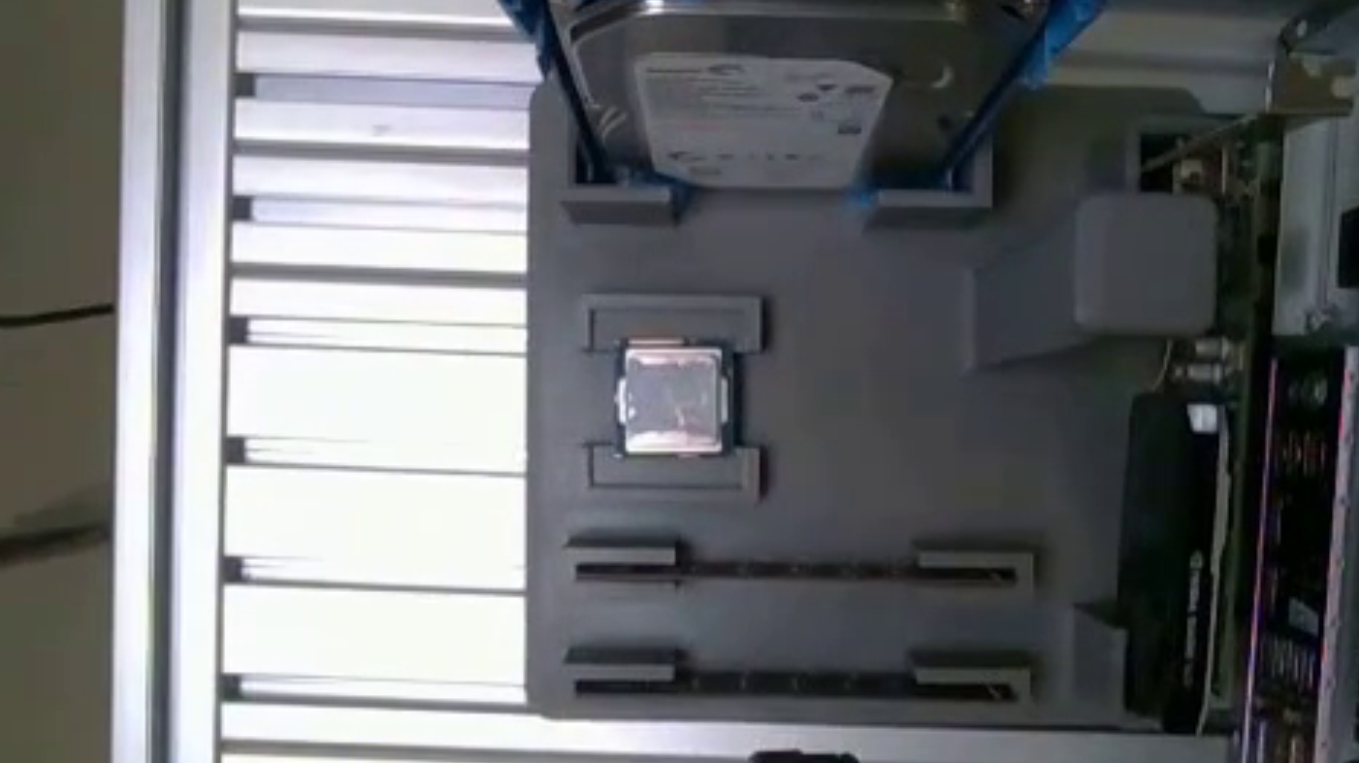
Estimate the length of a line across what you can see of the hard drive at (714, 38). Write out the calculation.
Physical size ≈ 11.2 cm
Edge pixels: (521, 28), (1053, 58)
Size in pixels = √((1053 - 521)² + (58 - 28)²) = 533 px
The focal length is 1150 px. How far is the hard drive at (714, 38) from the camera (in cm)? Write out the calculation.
Depth = focal length · physical size / size in pixels = 1150 · 11.2 / 533 = 24.2 cm
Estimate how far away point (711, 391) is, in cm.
35.7
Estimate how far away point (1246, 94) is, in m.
0.373
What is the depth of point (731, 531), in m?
0.369
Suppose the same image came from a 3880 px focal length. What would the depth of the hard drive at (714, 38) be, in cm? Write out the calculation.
Depth = focal length · physical size / size in pixels = 3880 · 11.2 / 533 = 81.5 cm
